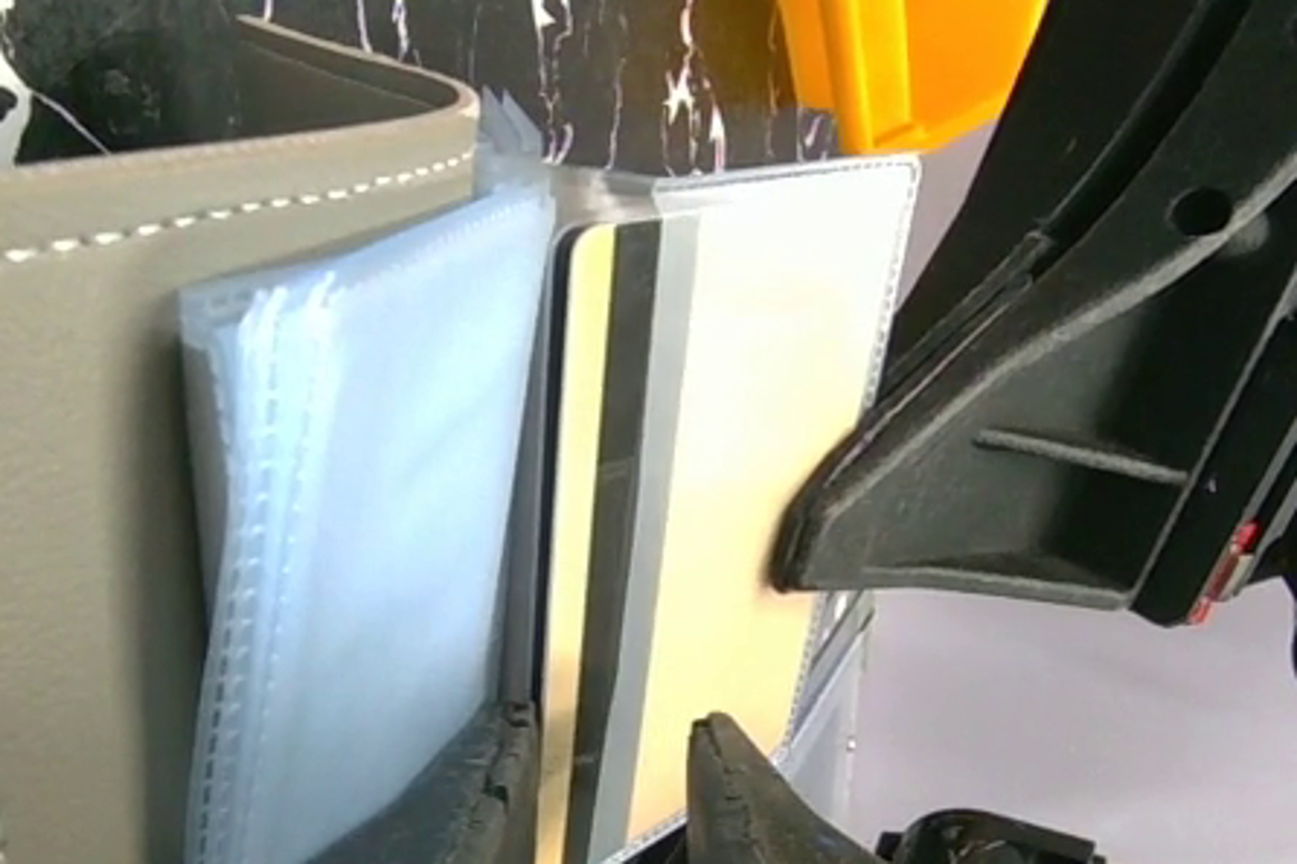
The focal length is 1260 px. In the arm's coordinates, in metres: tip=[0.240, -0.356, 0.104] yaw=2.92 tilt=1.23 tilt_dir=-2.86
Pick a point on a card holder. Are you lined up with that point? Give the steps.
Card holder: at (356, 347)
Spot straight below the gripper: (594, 731)
Error right in the picture ≈ -0.043 m
Error up in the picture ≈ 0.055 m
Picture right, in the arm's axes = (cos(yaw), sin(yaw)) = (cos(2.92), sin(2.92)) = (-0.976, 0.220)
Picture up, in the arm's axes = (-sin(yaw), cos(yaw)) = (-0.220, -0.976)
Move = error right × picture right + error up × picture up = -0.043 × (-0.976, 0.220) + 0.055 × (-0.220, -0.976) = (0.030, -0.063) m
New position = tip + move = (0.240, -0.356) + (0.030, -0.063) = (0.270, -0.419) m
Distance to move = √(0.030² + (-0.063)²) = 0.070 m
Lined up (within 0.02 m)? 0.070 ≥ 0.02, so no
